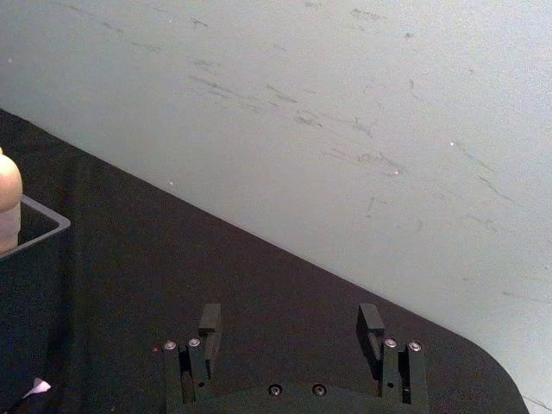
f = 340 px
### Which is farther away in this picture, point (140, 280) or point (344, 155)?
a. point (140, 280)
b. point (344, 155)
b

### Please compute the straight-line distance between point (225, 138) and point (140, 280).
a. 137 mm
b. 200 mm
b

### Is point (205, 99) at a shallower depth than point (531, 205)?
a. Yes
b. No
b

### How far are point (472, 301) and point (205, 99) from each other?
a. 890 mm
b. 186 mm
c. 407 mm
c

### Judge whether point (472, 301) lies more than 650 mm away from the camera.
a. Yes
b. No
b

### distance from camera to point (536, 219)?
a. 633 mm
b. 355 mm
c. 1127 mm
b

